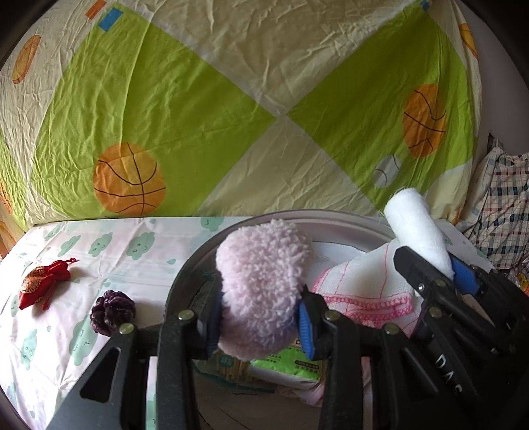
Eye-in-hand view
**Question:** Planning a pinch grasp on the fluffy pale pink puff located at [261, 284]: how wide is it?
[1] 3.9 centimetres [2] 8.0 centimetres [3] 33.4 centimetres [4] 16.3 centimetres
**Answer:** 1

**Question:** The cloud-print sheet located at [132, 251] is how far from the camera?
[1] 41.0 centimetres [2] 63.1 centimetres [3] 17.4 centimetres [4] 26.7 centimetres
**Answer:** 4

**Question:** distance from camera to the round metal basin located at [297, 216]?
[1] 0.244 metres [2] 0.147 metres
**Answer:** 1

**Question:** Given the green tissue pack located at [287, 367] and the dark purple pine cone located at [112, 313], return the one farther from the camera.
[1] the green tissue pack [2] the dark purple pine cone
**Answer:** 2

